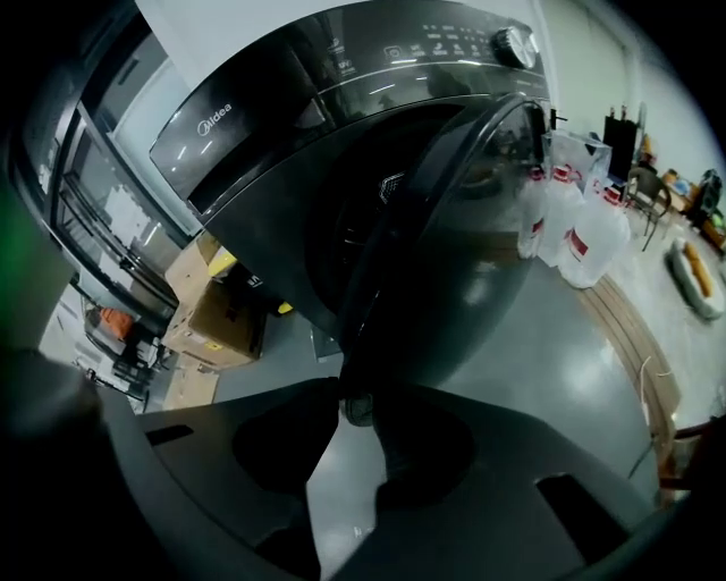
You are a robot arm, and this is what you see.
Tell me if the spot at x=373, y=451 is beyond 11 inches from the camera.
yep
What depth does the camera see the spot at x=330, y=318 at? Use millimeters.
336 millimeters
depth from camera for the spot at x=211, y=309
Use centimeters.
70.0 centimeters
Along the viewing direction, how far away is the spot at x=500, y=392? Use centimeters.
42.3 centimeters
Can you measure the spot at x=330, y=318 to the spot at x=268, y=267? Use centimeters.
15.7 centimeters
